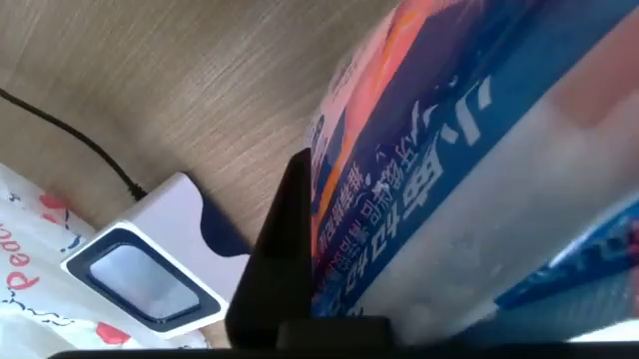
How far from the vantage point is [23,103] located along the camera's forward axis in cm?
26.2

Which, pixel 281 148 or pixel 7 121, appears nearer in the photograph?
pixel 281 148

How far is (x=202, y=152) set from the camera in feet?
0.78

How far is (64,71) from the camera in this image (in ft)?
0.79

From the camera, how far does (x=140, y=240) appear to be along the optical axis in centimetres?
19.3

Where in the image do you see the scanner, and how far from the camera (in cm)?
(140, 274), 21.5 cm

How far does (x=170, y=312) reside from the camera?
234 millimetres

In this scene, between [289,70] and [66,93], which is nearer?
[289,70]

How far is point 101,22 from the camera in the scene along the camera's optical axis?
0.21 metres

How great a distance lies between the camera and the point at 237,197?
24.6 centimetres

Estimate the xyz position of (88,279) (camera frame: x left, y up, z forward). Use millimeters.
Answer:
(165, -74, 228)

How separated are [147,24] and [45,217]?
0.19 meters

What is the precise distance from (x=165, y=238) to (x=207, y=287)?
0.135ft

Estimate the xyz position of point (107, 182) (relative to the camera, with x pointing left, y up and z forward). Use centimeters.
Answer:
(18.4, -0.6, 27.8)

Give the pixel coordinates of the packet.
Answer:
(469,170)

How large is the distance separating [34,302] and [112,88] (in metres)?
0.16

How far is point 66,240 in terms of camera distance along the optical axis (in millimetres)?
271
